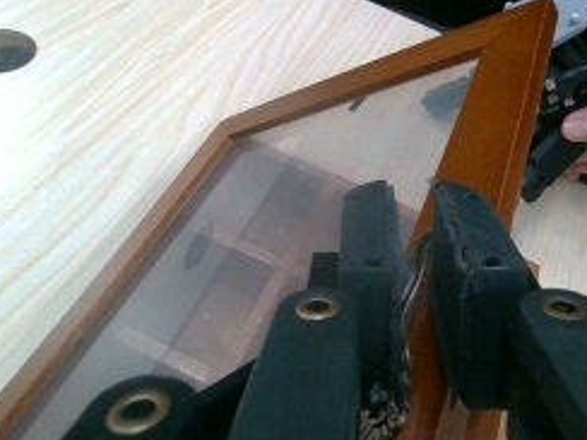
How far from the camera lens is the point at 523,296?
0.07 m

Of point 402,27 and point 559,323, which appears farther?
point 402,27

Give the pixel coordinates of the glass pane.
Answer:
(248, 217)

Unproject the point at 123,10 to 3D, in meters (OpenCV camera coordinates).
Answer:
(-0.140, -0.176, 0.448)

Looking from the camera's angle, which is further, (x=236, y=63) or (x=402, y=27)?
(x=402, y=27)

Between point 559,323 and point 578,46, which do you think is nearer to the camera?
point 559,323

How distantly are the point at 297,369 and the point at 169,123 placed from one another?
1.131ft

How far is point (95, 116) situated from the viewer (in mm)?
380

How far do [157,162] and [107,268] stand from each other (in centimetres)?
8.6

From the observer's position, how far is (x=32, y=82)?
15.41 inches

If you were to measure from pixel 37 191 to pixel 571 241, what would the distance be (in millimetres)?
364

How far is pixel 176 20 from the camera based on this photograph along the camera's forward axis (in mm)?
450

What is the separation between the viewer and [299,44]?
454mm

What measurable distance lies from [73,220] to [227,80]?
15.9 cm

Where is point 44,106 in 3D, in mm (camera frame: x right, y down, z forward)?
(-170, -79, 380)

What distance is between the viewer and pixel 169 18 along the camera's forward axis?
0.45m

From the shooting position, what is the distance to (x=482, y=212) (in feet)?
0.30

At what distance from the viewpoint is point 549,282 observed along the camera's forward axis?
344 millimetres
